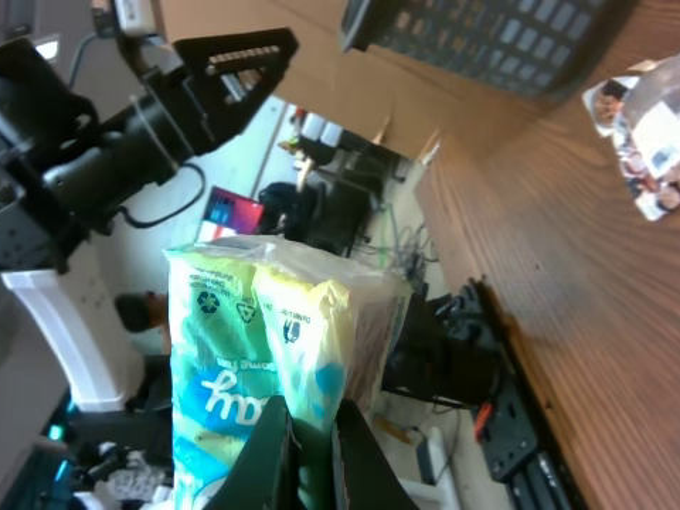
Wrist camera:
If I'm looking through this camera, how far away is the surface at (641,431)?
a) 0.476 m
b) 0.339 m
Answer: b)
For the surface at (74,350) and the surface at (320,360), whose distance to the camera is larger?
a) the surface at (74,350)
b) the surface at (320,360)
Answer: a)
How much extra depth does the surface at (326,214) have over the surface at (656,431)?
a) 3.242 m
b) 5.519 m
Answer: a)
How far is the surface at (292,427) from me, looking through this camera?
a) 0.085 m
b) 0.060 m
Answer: a)
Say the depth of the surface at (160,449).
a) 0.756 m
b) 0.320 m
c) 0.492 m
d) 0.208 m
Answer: c)
